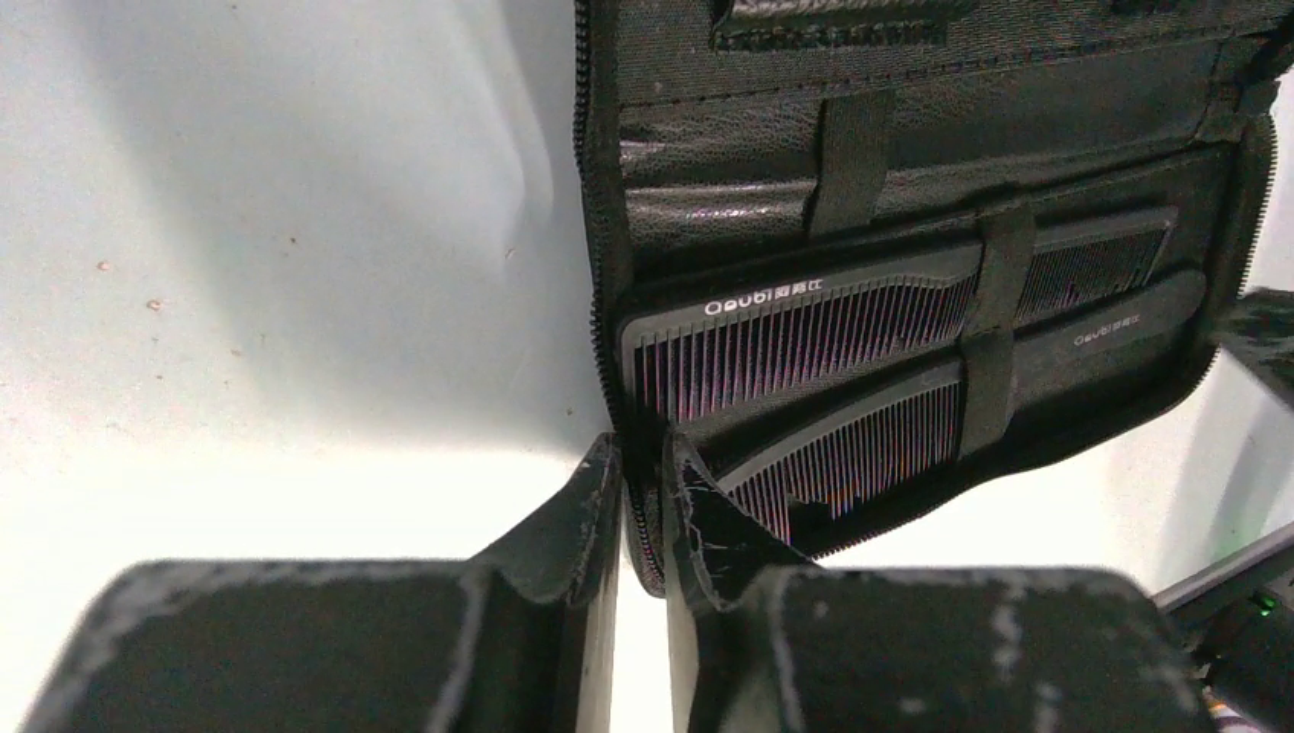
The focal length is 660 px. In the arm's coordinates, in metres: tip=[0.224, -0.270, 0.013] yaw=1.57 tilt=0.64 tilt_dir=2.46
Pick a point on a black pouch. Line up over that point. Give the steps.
Black pouch: at (928, 191)
Going straight down, the gripper lands at: (631, 437)
Offset right in the picture ≈ 0.070 m
Offset up in the picture ≈ 0.054 m
Picture right, in the arm's axes = (cos(yaw), sin(yaw)) = (cos(1.57), sin(1.57)) = (0.001, 1.000)
Picture up, in the arm's axes = (-sin(yaw), cos(yaw)) = (-1.000, 0.001)
Move = offset right * picture right + offset up * picture up = 0.070 * (0.001, 1.000) + 0.054 * (-1.000, 0.001) = (-0.054, 0.070) m
Target = tip + move = (0.224, -0.270) + (-0.054, 0.070) = (0.170, -0.200) m
Length of the move = sqrt((-0.054)^2 + 0.070^2) = 0.088 m
Lined up before the move (within 0.02 m)? 0.088 >= 0.02, so no
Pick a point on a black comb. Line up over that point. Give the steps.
Black comb: at (833, 464)
Going straight down, the gripper lands at: (631, 437)
Offset right in the picture ≈ 0.050 m
Offset up in the picture ≈ -0.012 m
Picture right, in the arm's axes = (cos(yaw), sin(yaw)) = (cos(1.57), sin(1.57)) = (0.001, 1.000)
Picture up, in the arm's axes = (-sin(yaw), cos(yaw)) = (-1.000, 0.001)
Move = offset right * picture right + offset up * picture up = 0.050 * (0.001, 1.000) + (-0.012) * (-1.000, 0.001) = (0.012, 0.050) m
Target = tip + move = (0.224, -0.270) + (0.012, 0.050) = (0.236, -0.220) m
Length of the move = sqrt(0.012^2 + 0.050^2) = 0.051 m
Lined up before the move (within 0.02 m)? 0.051 >= 0.02, so no
